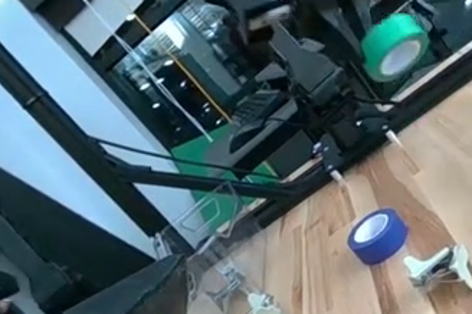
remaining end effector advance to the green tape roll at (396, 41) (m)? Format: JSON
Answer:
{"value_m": 0.331}
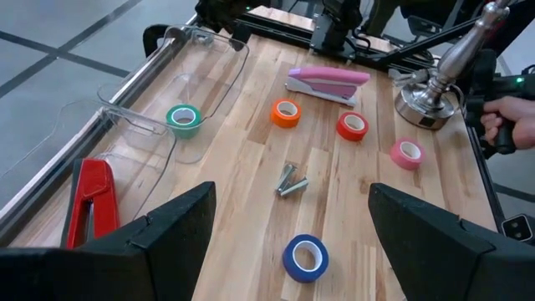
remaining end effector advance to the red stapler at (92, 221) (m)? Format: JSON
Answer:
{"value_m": 0.192}
